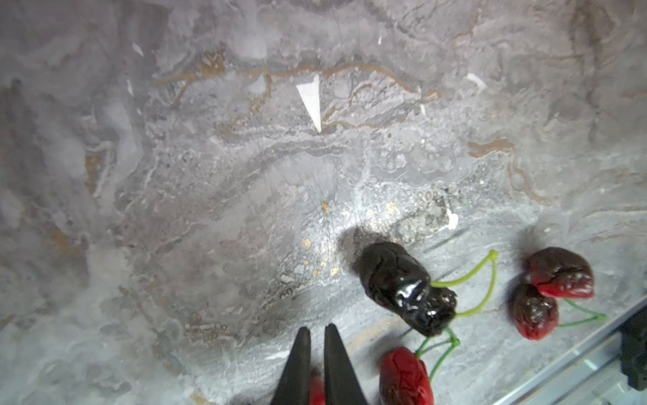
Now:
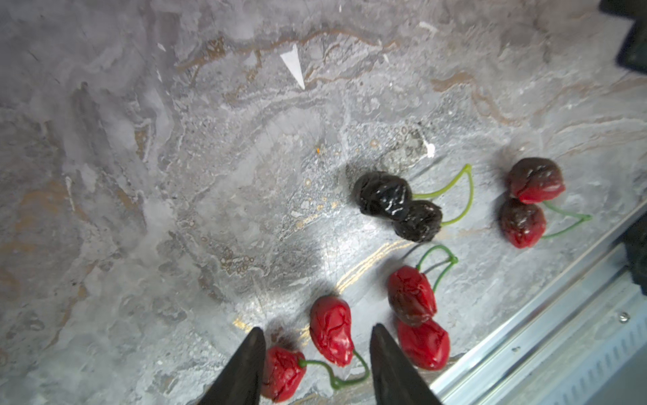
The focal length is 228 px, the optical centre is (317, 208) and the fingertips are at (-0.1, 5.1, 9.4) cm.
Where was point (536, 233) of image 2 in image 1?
[549, 329]
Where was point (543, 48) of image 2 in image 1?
[591, 125]
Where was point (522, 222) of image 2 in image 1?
[536, 316]
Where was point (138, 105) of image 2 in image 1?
[94, 121]
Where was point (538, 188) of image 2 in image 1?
[564, 288]
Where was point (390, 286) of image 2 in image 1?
[384, 371]
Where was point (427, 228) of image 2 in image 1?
[440, 324]
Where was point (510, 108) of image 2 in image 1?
[544, 185]
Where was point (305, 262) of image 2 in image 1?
[289, 333]
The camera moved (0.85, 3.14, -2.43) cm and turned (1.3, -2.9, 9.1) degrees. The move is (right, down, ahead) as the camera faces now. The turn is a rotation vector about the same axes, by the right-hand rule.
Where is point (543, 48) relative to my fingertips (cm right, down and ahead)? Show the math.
Match in image 1: (591, 125)
Lens distortion: small
Without the rotation = (591, 125) rotated by (-1.3, 2.9, -9.1) degrees = (600, 80)
Parallax in x = 600 - 543 = 57 px
Pixels from centre = 600 - 317 = 283 px
Depth = (focal length * move right - pixels from centre * move ahead) / parallax = (228 * 0.85 - 283 * (-2.43)) / 57 = (193.8 - (-687.69)) / 57 = 881.49 / 57 = 15.5 cm
Right of the camera ≈ 15.5 cm
Down from the camera ≈ -10.2 cm
From the fingertips = (right, down, depth) - fingertips = (15.5, -10.2, 15.5) - (-0.1, 5.1, 9.4) = (15.6, -15.3, 6.1) cm
Would the fingertips close on that exact spot? no
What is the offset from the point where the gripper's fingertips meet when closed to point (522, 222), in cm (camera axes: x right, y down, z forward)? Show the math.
Match in image 1: (536, 316)
Lens distortion: small, but non-square pixels can throw off triangulation
Depth ≈ 14.9 cm
Right of the camera = (x - centre x) * depth / focal length = (522 - 317) * 14.9 / 228 = 13.4 cm
Down from the camera = (y - centre y) * depth / focal length = (222 - 208) * 14.9 / 228 = 0.9 cm
From the fingertips = (right, down, depth) - fingertips = (13.4, 0.9, 14.9) - (-0.1, 5.1, 9.4) = (13.5, -4.2, 5.5) cm
Would the fingertips close on that exact spot? no
